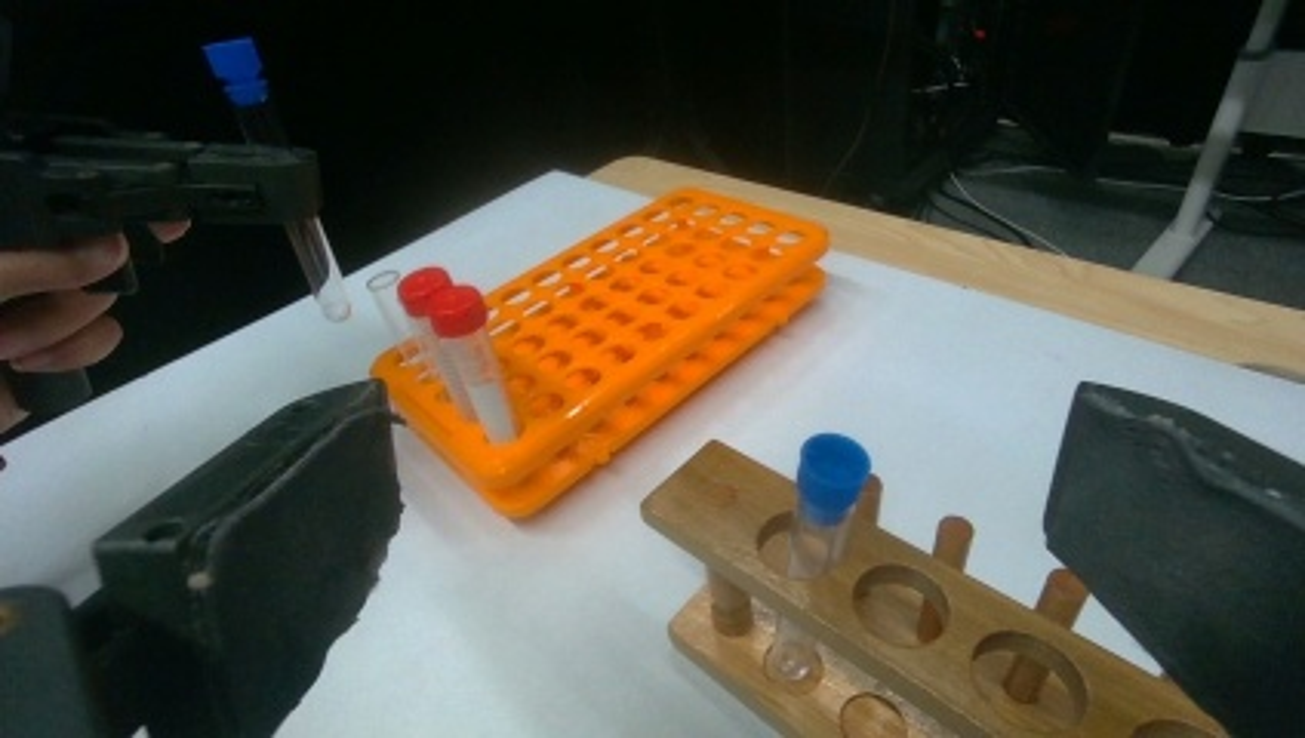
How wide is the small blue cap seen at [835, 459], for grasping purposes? My estimate is 1.5cm.
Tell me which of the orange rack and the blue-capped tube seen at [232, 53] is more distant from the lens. Looks like the orange rack.
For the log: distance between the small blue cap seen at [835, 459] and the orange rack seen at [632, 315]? Best guess: 20.5cm.
